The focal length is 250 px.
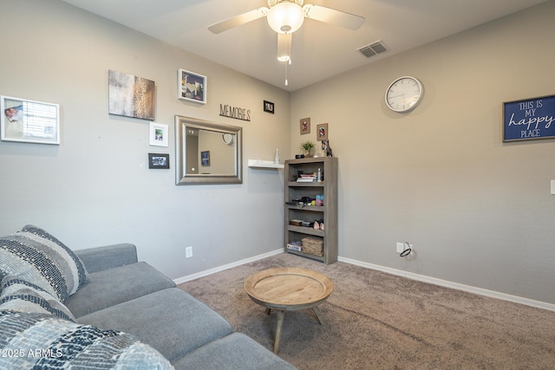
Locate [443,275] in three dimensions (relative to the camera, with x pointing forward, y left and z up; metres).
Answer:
(2.59, -1.75, -0.95)

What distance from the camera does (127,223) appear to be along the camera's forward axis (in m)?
2.34

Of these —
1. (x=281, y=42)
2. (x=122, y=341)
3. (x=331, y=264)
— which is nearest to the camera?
(x=122, y=341)

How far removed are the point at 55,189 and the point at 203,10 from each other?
6.28 feet

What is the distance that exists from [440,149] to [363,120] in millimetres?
964

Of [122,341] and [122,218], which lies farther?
[122,218]

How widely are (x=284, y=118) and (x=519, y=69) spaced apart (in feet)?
8.75

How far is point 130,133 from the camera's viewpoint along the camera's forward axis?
2354mm

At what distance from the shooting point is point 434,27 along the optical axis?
93.0 inches

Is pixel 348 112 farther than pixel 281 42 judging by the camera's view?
Yes

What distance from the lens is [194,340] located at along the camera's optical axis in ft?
3.59

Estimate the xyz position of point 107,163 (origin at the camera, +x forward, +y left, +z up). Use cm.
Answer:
(222, 154, 20)

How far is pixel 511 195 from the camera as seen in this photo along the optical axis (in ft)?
7.29

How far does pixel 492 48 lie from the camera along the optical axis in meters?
2.29

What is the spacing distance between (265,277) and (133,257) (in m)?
1.12

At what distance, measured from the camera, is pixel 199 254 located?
2865 mm

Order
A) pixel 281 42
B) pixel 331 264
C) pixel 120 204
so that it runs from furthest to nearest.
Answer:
pixel 331 264, pixel 120 204, pixel 281 42

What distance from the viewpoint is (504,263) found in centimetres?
225

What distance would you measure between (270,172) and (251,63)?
148 cm

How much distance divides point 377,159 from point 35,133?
10.9 ft

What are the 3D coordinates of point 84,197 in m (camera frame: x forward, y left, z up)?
(2.11, 1.66, -0.11)

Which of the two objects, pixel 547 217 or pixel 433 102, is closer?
pixel 547 217

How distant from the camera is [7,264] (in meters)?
1.12
